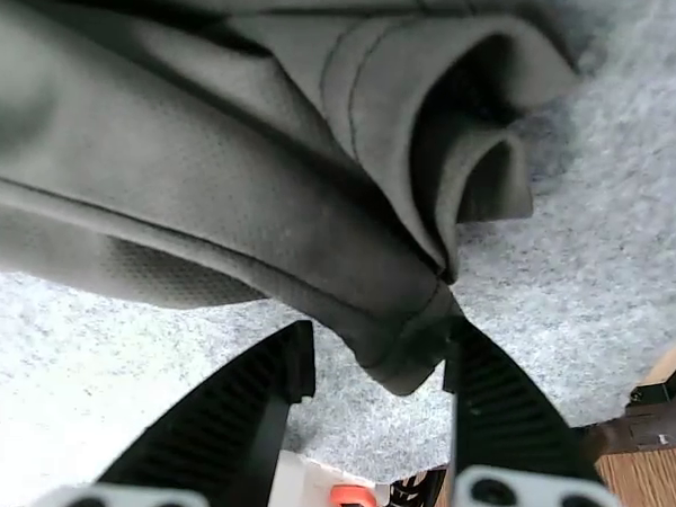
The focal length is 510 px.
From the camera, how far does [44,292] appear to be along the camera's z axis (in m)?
0.173

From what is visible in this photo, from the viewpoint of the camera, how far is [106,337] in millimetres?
190

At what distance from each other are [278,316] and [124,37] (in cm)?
10.0

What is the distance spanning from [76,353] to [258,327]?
0.258 ft

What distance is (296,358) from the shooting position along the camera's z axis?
0.122 m

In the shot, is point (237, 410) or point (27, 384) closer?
point (237, 410)

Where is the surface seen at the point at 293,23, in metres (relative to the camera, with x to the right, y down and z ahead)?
(-0.009, -0.044, 0.099)

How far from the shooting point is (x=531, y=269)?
0.150 metres

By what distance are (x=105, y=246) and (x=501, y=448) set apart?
3.73 inches

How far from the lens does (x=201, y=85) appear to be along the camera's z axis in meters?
0.101

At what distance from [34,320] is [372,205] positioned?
5.54 inches

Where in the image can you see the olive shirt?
(212,180)

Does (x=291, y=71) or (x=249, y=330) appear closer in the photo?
(x=291, y=71)

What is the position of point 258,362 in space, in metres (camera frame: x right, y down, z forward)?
(-0.018, 0.024, 0.115)

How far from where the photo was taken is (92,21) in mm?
96

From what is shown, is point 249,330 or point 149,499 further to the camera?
point 249,330

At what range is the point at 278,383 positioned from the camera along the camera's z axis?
11.3cm

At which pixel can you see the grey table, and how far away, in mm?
(617, 236), 139 mm

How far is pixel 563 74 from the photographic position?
0.096 metres
